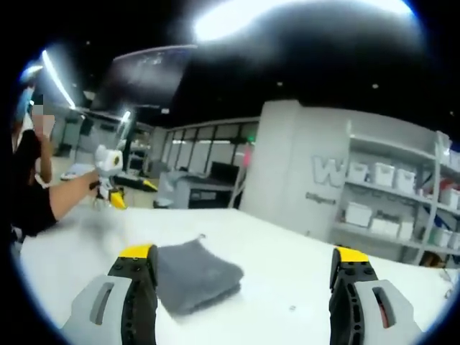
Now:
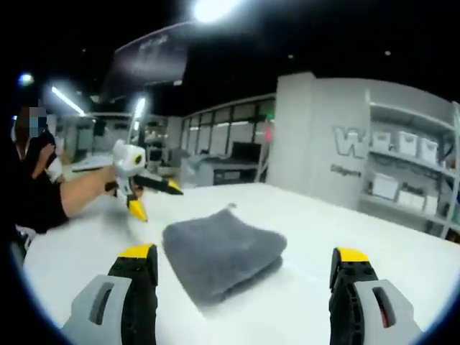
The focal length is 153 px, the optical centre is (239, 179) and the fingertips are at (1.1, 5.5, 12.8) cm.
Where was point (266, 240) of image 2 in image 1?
[227, 269]
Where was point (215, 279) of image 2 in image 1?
[186, 296]
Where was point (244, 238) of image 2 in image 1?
[209, 265]
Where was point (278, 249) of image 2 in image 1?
[236, 277]
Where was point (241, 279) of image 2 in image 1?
[206, 298]
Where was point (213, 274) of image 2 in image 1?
[185, 291]
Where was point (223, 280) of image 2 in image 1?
[192, 297]
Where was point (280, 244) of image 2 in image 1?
[238, 274]
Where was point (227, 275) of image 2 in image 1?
[195, 293]
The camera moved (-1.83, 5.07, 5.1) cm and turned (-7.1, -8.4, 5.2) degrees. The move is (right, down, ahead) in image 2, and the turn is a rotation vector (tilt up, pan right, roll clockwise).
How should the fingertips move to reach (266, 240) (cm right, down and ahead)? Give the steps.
In image 1: (227, 269)
Lens distortion: too large to triangulate
Estimated depth ≈ 23.4 cm
Right of the camera ≈ 4.4 cm
Down from the camera ≈ 9.9 cm
From the fingertips = (right, down, depth) - fingertips = (4.4, 9.9, 23.4) - (1.1, 5.5, 12.8) = (3.3, 4.4, 10.6) cm
Between the fingers? no
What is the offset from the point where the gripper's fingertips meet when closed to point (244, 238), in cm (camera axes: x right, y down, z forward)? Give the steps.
In image 1: (209, 265)
Lens distortion: too large to triangulate
Estimated depth ≈ 24.2 cm
Right of the camera ≈ 0.8 cm
Down from the camera ≈ 9.7 cm
From the fingertips = (right, down, depth) - fingertips = (0.8, 9.7, 24.2) - (1.1, 5.5, 12.8) = (-0.3, 4.2, 11.4) cm
Between the fingers? no
